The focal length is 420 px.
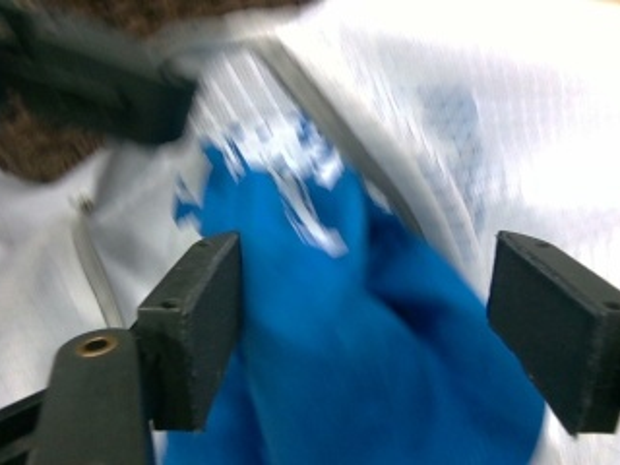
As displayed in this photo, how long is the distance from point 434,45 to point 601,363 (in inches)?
10.78

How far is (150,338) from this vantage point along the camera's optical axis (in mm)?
67

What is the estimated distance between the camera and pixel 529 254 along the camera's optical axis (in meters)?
0.084

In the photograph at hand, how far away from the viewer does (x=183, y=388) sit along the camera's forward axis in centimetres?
6.8

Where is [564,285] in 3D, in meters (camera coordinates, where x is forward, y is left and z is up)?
(0.073, -0.046, -0.010)

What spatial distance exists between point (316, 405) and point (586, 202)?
0.175 meters

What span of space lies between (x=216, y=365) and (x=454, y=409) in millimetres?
54

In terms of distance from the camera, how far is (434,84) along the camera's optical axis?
259mm

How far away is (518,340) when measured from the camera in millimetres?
85

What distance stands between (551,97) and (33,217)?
29.6 centimetres

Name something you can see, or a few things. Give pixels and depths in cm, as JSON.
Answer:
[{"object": "blue garment", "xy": [347, 328], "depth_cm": 8.9}]

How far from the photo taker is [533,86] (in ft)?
0.825

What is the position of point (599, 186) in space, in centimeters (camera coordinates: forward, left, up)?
(19.8, -14.2, 2.2)

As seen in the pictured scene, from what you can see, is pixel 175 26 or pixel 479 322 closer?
pixel 479 322

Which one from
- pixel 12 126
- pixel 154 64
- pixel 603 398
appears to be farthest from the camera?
pixel 12 126

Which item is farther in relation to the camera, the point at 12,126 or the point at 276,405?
the point at 12,126

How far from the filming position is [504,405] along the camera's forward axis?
3.69 inches

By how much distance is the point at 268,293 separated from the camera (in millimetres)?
94
